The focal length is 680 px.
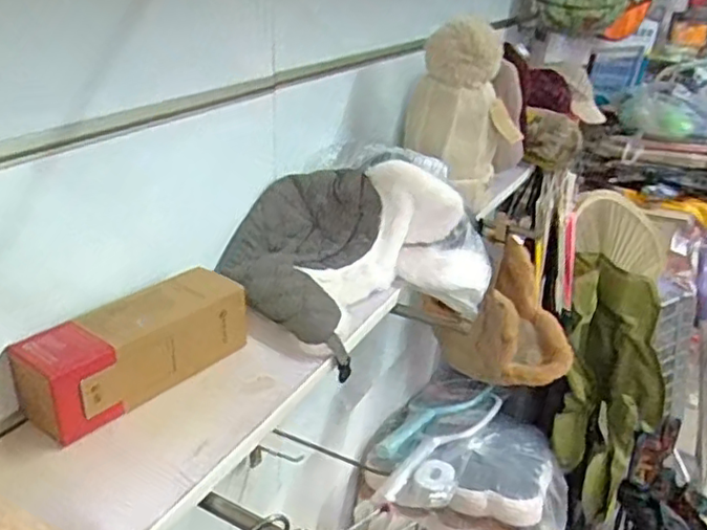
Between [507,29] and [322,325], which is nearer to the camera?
[322,325]

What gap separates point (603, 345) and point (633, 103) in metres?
0.72

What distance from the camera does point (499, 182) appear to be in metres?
1.41

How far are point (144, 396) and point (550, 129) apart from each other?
1054mm

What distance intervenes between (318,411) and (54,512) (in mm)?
1142

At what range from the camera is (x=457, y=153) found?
1154 mm

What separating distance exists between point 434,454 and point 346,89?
90.9 cm

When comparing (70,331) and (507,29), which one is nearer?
(70,331)

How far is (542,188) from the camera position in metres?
1.42

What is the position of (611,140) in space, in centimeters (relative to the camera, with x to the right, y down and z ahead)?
(70.7, -34.1, 185.6)

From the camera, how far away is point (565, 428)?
170.4 cm

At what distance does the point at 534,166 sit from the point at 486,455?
26.40 inches

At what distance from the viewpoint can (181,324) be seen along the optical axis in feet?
2.23

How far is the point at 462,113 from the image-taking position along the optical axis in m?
1.09

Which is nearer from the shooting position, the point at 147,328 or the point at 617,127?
the point at 147,328

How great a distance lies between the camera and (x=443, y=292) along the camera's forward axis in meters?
0.89

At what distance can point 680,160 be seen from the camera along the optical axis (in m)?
1.87

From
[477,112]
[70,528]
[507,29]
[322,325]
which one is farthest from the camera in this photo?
[507,29]

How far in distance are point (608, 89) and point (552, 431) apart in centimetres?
102.5

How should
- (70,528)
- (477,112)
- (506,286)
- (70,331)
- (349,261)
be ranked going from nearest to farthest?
(70,528) → (70,331) → (349,261) → (477,112) → (506,286)

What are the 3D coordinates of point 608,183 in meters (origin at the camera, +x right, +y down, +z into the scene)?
(0.706, -0.225, 1.871)

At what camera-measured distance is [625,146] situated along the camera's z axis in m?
1.86

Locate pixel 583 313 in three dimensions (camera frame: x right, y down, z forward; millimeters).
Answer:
(540, 114, 1586)
